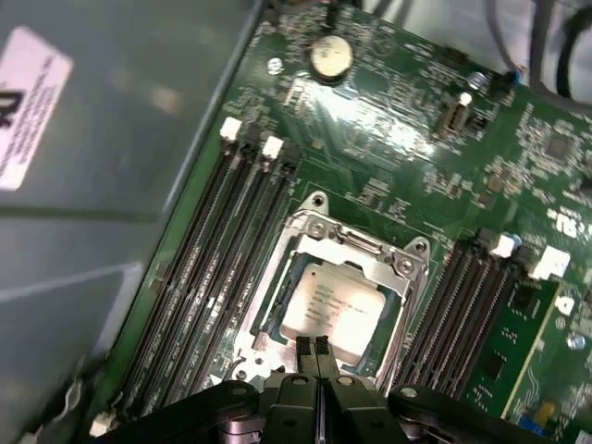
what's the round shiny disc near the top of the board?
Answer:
It's a coin cell battery.
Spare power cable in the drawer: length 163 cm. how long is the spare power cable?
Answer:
The spare power cable is 163 cm long.
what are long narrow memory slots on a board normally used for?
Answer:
Holding RAM modules
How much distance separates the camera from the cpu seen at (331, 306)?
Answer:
17.6 centimeters.
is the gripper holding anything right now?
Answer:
Nothing visible, jaws look closed
